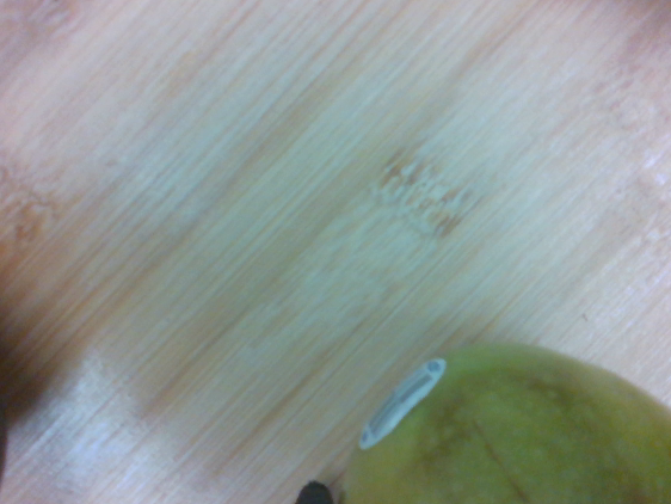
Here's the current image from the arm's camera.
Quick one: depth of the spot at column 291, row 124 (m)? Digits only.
0.144
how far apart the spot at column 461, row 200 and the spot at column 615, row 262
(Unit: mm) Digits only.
37
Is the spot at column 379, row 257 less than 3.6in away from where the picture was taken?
no
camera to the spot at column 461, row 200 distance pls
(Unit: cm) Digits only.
15.1
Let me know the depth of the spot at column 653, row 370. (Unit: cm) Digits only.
16.3
